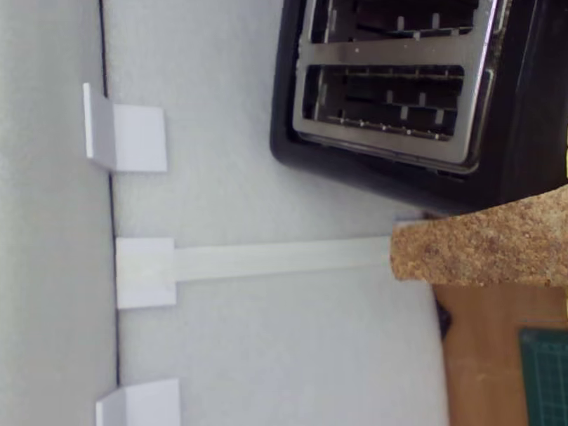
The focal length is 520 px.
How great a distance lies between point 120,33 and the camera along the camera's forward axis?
0.580 metres

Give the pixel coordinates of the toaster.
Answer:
(394,69)

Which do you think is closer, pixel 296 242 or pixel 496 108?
pixel 496 108

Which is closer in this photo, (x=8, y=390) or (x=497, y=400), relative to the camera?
(x=8, y=390)

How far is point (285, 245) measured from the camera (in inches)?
25.62

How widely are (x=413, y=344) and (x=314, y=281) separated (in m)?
0.195

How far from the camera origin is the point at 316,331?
673 millimetres

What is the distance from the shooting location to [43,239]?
0.425 meters

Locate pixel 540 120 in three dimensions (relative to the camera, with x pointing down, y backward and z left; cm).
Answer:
(-5.8, -33.0, -16.1)

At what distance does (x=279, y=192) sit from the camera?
650 mm

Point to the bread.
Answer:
(556, 244)

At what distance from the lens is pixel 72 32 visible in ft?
1.666

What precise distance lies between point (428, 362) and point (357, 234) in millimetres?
228

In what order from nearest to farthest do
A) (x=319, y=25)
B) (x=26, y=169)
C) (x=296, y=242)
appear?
(x=26, y=169), (x=319, y=25), (x=296, y=242)

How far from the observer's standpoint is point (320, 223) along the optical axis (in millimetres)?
677

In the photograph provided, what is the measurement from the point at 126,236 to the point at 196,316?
0.117 m

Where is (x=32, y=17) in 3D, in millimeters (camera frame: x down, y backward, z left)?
(-166, -452, 213)

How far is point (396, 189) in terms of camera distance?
42.3cm

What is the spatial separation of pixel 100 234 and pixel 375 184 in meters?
0.271
